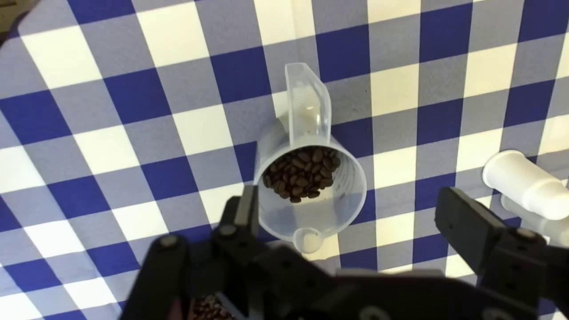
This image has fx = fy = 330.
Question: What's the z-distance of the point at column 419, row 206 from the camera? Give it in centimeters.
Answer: 37.4 centimeters.

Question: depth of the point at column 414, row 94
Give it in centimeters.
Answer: 30.6 centimeters.

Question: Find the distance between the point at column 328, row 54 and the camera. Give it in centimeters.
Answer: 27.9 centimeters.

